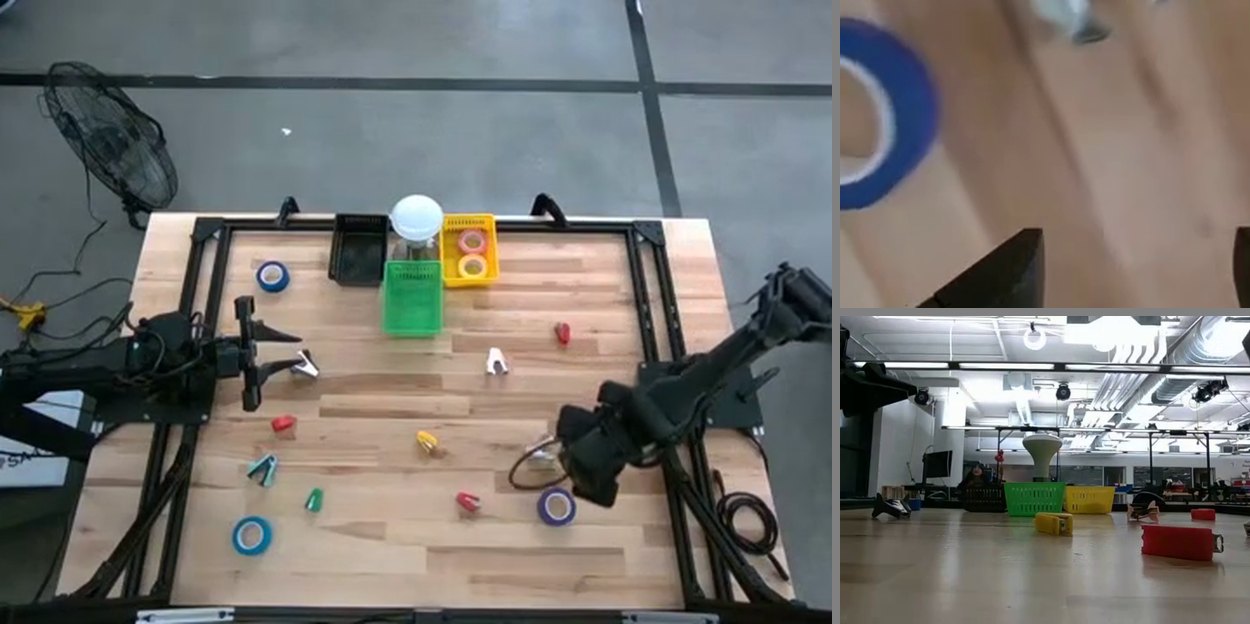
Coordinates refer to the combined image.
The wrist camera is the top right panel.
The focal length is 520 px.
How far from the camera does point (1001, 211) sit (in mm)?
208

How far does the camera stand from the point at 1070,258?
0.211m

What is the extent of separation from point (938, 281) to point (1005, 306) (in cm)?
15.0

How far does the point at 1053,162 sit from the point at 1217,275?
3.23 inches

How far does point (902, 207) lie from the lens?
0.211m

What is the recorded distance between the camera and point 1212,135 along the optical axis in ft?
0.632

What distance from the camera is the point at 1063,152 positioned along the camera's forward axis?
19.9cm

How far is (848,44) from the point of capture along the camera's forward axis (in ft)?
0.543

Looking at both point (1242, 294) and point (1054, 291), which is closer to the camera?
point (1242, 294)

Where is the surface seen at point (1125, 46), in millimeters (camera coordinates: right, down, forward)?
(29, -39, 187)

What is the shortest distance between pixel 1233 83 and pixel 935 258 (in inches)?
5.32

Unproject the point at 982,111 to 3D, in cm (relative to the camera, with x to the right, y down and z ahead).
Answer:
(-2.3, -1.5, 19.8)

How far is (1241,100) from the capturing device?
18.8cm

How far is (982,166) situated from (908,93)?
4.4 centimetres

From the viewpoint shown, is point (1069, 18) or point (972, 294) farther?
point (1069, 18)

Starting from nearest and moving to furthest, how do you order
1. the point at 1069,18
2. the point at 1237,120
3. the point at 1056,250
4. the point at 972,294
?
the point at 972,294, the point at 1069,18, the point at 1237,120, the point at 1056,250

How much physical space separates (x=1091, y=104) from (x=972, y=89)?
4.4cm

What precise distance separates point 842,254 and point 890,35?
9.1 centimetres

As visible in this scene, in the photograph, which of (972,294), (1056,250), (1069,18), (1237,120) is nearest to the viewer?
(972,294)

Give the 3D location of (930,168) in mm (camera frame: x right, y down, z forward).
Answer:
(-43, 6, 206)

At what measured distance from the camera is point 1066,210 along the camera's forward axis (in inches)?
8.10

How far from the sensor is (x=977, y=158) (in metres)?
0.203

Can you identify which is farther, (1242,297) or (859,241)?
(859,241)
